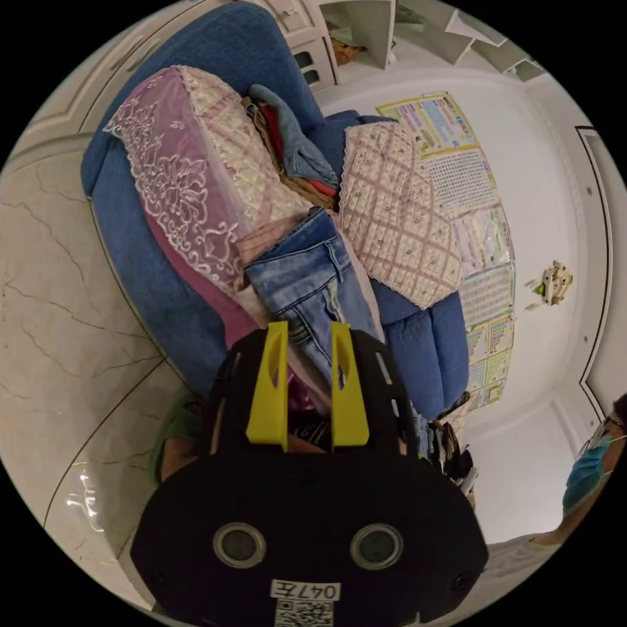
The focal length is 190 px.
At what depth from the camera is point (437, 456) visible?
92.6 centimetres

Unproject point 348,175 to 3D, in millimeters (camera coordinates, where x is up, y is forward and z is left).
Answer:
(703, 846, -177)

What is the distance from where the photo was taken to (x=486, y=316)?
157.5cm

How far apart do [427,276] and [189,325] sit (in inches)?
47.25

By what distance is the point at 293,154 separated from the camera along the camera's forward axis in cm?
42.0

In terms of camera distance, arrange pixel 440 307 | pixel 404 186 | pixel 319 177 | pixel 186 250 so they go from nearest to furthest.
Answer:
1. pixel 186 250
2. pixel 319 177
3. pixel 404 186
4. pixel 440 307

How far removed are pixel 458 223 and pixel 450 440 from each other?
1688 millimetres

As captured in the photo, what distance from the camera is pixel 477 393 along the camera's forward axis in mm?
2038

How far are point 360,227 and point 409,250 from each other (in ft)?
1.02

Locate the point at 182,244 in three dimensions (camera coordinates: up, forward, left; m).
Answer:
(0.120, 0.277, 0.223)

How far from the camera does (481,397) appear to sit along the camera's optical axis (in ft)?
6.76

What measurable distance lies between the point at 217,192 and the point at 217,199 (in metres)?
0.01

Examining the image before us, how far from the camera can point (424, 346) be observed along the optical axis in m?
1.23

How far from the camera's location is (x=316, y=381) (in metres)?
0.34

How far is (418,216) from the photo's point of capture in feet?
3.08

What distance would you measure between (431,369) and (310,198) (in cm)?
142.2

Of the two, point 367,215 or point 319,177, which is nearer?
point 319,177

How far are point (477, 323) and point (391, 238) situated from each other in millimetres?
1560

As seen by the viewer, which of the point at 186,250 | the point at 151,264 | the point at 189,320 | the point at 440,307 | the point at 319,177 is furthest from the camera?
the point at 440,307

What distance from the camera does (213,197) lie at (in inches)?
10.21

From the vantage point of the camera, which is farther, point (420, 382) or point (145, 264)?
point (420, 382)

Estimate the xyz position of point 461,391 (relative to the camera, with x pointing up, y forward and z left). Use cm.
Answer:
(-76.3, 152.4, -150.1)
